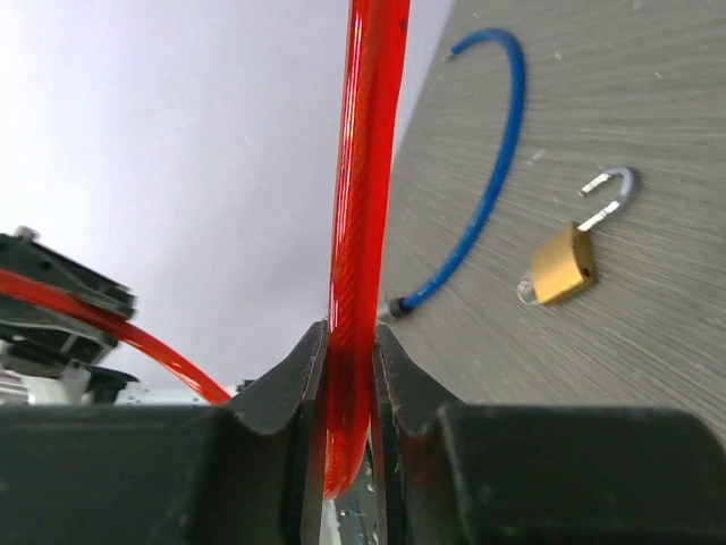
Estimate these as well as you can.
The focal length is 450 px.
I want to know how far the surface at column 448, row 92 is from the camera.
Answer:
roughly 629 millimetres
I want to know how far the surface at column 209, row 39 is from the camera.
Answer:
roughly 737 millimetres
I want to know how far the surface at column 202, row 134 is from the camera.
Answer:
roughly 786 millimetres
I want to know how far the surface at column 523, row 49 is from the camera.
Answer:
roughly 459 millimetres
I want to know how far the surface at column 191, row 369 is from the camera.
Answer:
roughly 293 millimetres
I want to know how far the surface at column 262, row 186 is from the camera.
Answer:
roughly 833 millimetres
